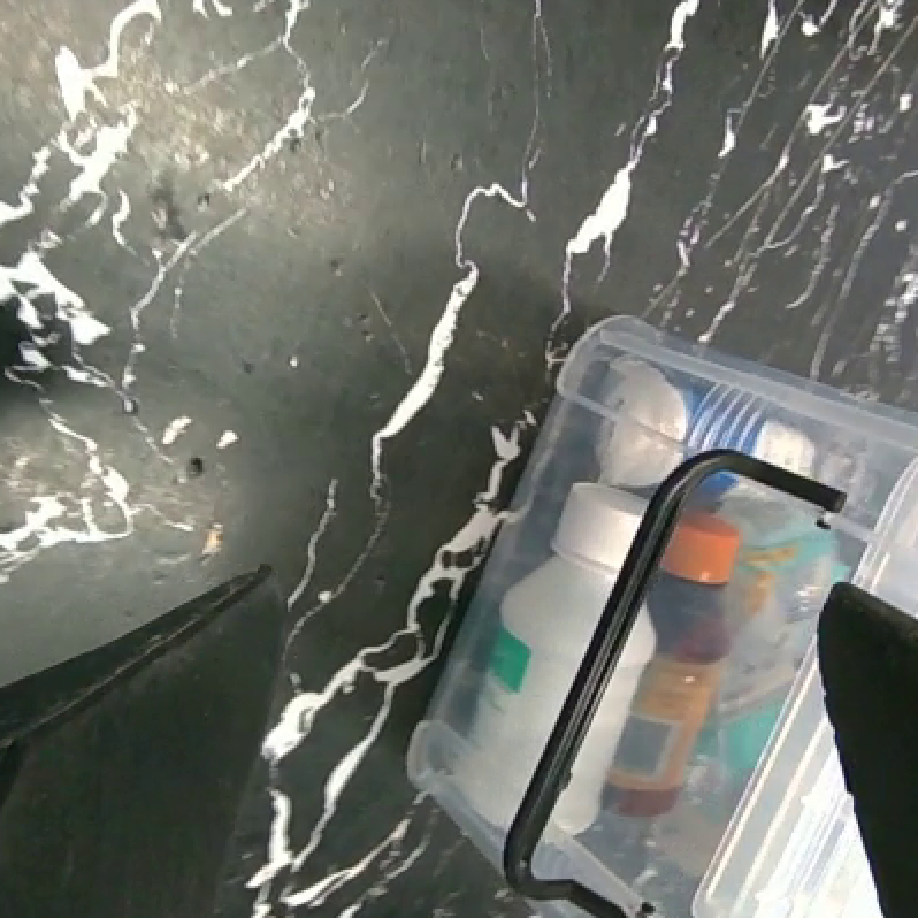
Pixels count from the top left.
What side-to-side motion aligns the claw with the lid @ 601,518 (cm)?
1.4 cm right to line up with the lid @ 601,518.
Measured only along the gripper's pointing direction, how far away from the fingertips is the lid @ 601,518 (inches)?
Looks like 2.7 in.
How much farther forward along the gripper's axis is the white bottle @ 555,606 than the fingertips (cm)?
5.3 cm.
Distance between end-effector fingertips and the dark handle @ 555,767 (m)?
Close to 0.058 m.
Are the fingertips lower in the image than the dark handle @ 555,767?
No.
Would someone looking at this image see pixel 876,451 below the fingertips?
No.
